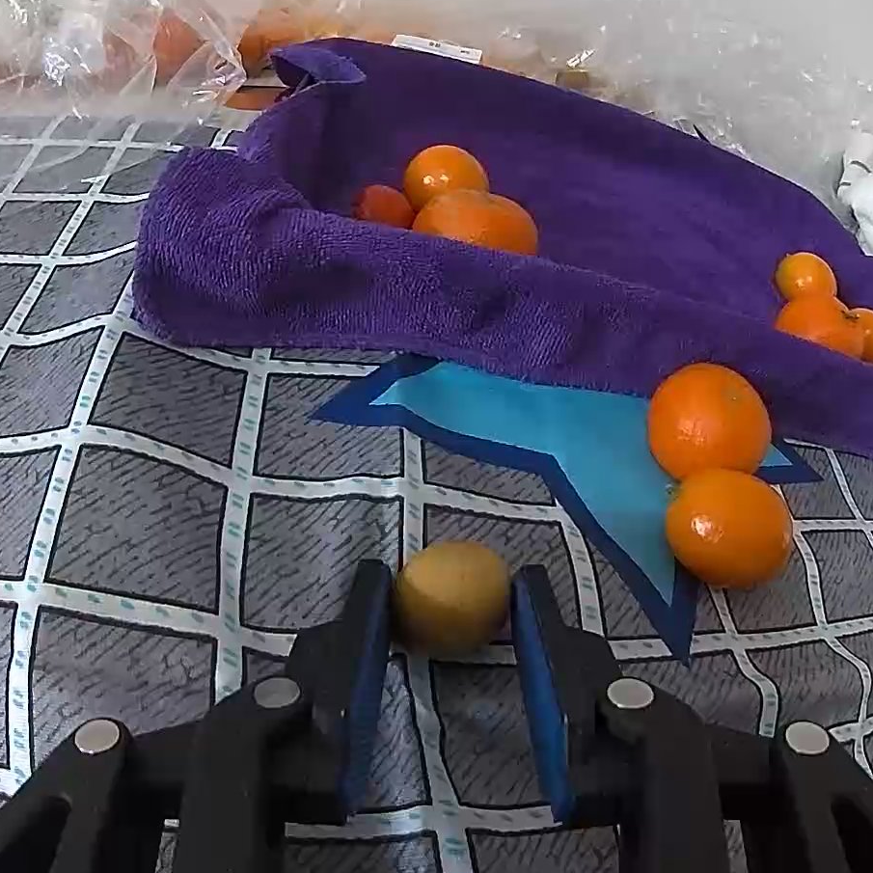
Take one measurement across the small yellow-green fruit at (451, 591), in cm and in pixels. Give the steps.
Actual span ≈ 2.4 cm
Endpoints: (446, 659), (455, 540)
Apparent span = √((455 − 446)² + (659 − 540)²) = 119 px
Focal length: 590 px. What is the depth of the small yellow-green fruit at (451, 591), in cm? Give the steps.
Depth = focal length × actual span / apparent span = 590 × 2.4 / 119 = 11.9 cm
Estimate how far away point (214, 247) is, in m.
0.135
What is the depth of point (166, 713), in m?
0.092
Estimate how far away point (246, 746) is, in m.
0.065
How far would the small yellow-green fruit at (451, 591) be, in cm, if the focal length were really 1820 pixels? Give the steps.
Depth = focal length × actual span / apparent span = 1820 × 2.4 / 119 = 36.7 cm
